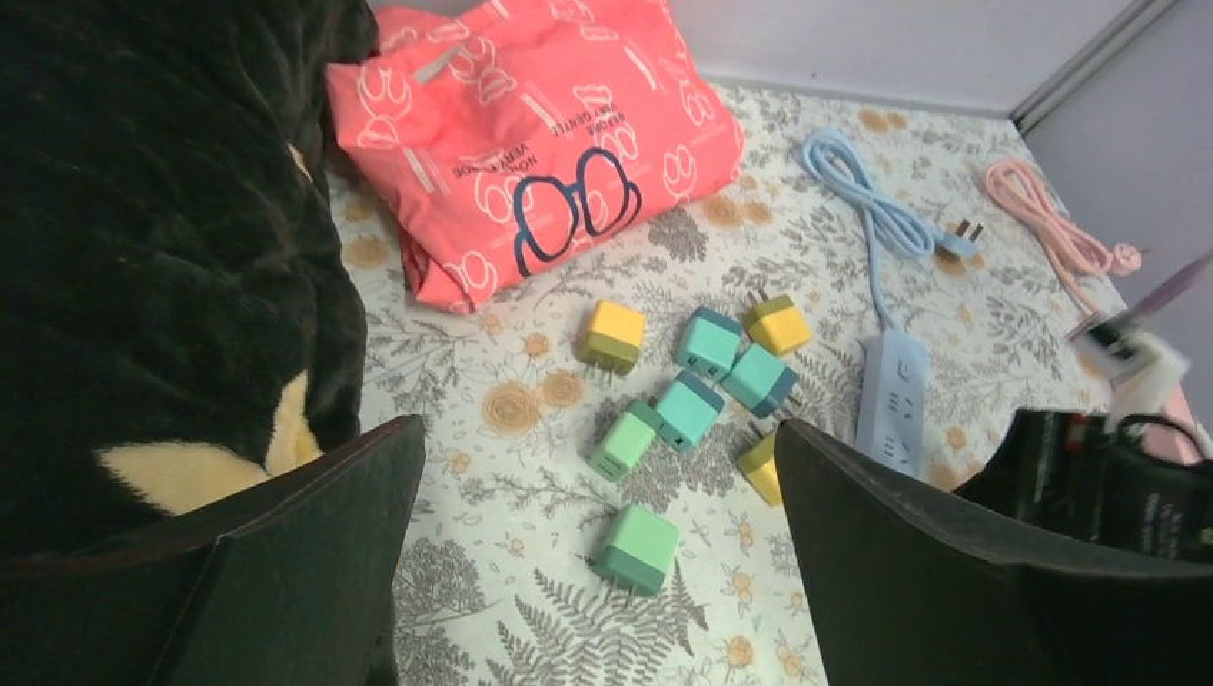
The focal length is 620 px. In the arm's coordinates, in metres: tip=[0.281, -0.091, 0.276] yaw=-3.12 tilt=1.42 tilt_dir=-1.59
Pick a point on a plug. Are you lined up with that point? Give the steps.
Plug: pixel (634, 563)
Spot straight below the gripper: (486, 599)
Error right in the image ≈ 0.085 m
Error up in the image ≈ 0.020 m
Image right, in the arm's axes = (cos(yaw), sin(yaw)) = (cos(-3.12), sin(-3.12)) = (-1.000, -0.022)
Image up, in the arm's axes = (-sin(yaw), cos(yaw)) = (0.022, -1.000)
Move = error right × image right + error up × image up = 0.085 × (-1.000, -0.022) + 0.020 × (0.022, -1.000) = (-0.085, -0.022) m
Target = tip + move = (0.281, -0.091) + (-0.085, -0.022) = (0.196, -0.113) m
Distance to move = √((-0.085)² + (-0.022)²) = 0.088 m
Lined up (within 0.02 m)? 0.088 ≥ 0.02, so no
